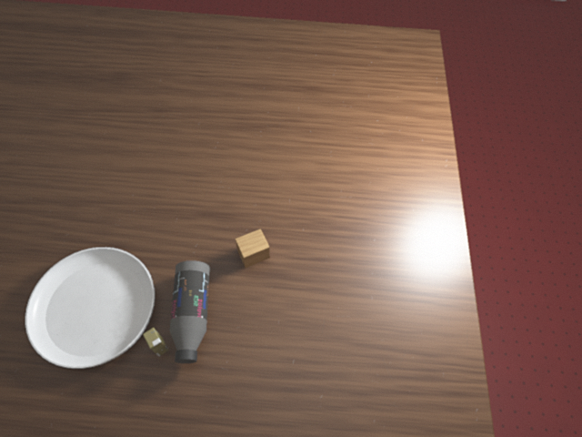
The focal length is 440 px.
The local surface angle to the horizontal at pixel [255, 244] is 0 deg.
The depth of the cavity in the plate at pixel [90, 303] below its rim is 0.8 inches.
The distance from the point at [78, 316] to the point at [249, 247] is 10.7 inches.
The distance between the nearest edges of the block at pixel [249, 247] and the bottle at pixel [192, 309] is 2.0 inches.
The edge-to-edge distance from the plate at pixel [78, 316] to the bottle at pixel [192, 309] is 1.1 inches.
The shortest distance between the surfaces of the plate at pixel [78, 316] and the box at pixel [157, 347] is 0.6 inches.
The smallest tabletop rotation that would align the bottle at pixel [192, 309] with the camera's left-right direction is 88 deg.
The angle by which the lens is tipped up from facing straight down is 30 deg.
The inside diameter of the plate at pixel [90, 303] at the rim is 7.0 inches.
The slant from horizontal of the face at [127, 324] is 0 deg.
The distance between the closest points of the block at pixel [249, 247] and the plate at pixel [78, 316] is 5.4 inches.
